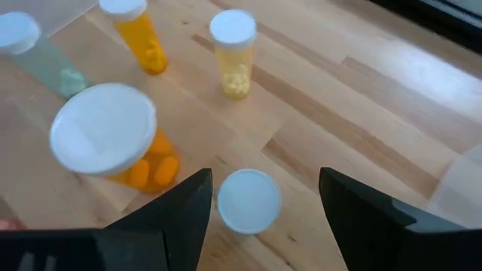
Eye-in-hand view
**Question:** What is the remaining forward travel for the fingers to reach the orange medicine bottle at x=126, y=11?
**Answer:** 2.3 in.

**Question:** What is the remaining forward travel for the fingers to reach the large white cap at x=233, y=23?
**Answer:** 2.2 in.

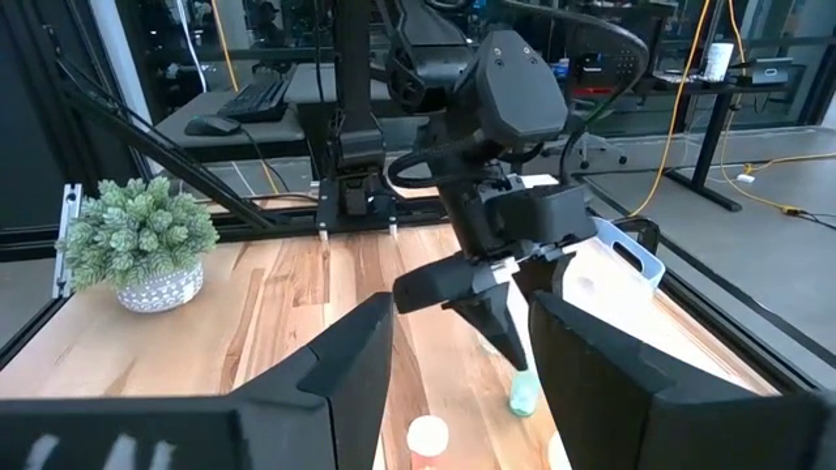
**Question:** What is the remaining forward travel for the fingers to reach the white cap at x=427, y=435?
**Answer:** 4.2 in.

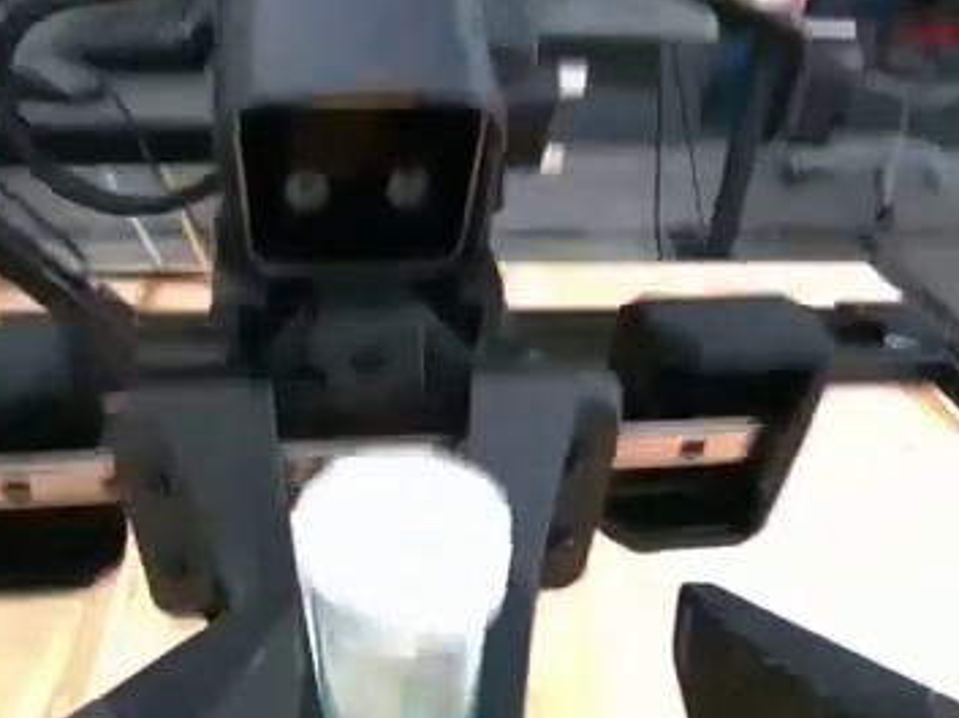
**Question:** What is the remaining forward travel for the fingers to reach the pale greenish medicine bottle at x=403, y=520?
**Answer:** 0.2 in.

